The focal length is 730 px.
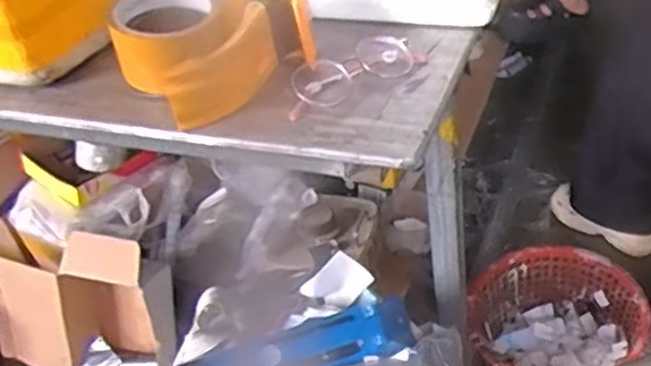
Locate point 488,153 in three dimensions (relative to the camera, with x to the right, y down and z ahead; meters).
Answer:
(0.402, -0.072, 1.736)

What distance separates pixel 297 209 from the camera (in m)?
1.291

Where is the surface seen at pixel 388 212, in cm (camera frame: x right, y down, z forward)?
(12.8, 5.7, 139.4)

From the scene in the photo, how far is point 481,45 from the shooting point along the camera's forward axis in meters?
1.797

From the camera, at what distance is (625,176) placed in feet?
4.426

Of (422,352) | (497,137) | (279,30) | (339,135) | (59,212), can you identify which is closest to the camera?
(339,135)

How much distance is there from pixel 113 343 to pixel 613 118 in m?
0.987

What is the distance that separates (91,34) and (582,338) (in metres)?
0.850

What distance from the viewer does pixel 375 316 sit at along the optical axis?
0.830 m

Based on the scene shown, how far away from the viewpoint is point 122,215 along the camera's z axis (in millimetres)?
1281

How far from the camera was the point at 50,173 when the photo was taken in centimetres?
130.9

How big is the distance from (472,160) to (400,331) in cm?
87.6

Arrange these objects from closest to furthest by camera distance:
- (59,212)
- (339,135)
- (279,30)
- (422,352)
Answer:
(339,135) → (279,30) → (422,352) → (59,212)

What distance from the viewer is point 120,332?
1268mm

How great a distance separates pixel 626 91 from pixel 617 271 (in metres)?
0.415

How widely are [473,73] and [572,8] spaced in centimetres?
28.6

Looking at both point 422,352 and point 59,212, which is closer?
point 422,352

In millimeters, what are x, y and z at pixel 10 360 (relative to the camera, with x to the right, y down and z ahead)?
(-541, 318, 1397)

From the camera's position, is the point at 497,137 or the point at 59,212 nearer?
the point at 59,212

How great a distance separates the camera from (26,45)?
0.647 meters

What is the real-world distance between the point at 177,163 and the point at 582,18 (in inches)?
41.33

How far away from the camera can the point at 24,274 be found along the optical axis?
1.263 metres

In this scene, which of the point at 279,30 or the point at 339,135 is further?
the point at 279,30
